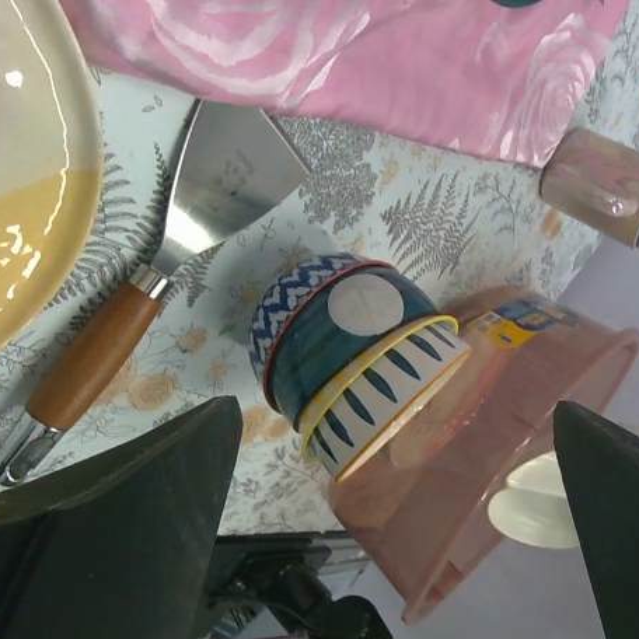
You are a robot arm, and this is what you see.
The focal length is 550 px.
<question>If a tool sits on the right side of the spatula at pixel (240, 167) in the camera's view and pushes it sideways, will the spatula at pixel (240, 167) move away from the gripper?</question>
<answer>yes</answer>
<question>Would a small leftward step of the gripper, as seen by the wrist camera, shrink its side-to-side gap to the spatula at pixel (240, 167)?</question>
<answer>yes</answer>
